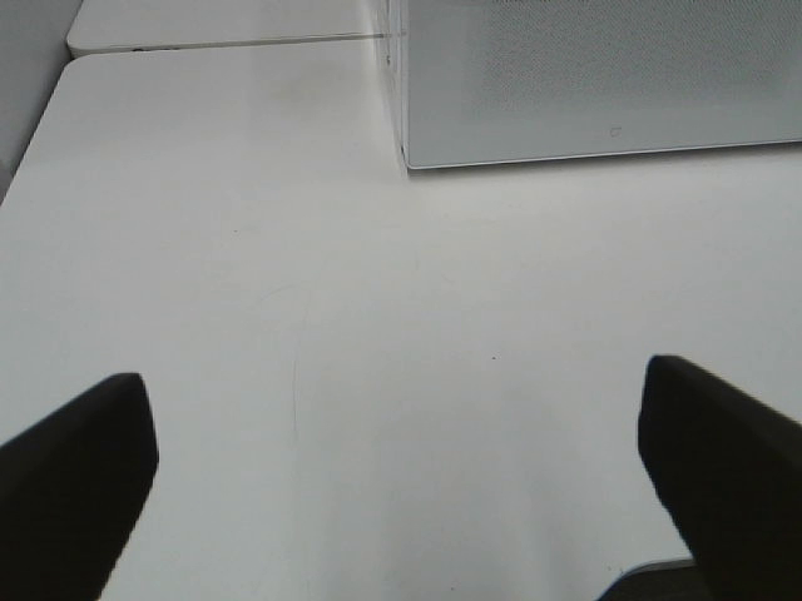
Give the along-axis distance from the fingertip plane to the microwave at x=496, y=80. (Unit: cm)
About 38.5 centimeters
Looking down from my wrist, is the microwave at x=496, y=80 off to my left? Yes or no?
No
